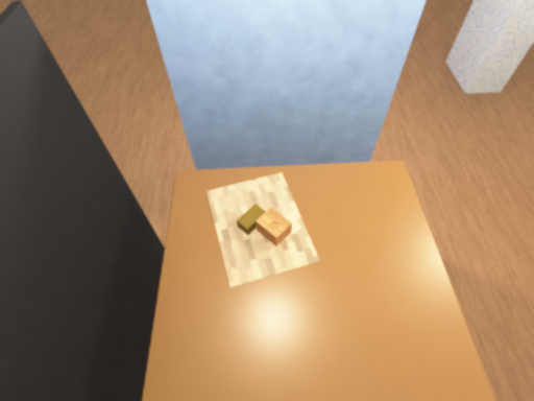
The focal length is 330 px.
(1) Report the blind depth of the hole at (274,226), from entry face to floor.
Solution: 0.5 cm
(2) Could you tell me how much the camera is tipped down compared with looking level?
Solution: 54 deg
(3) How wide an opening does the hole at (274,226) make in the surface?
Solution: 2.7 cm
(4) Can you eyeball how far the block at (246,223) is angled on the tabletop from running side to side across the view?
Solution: 48 deg
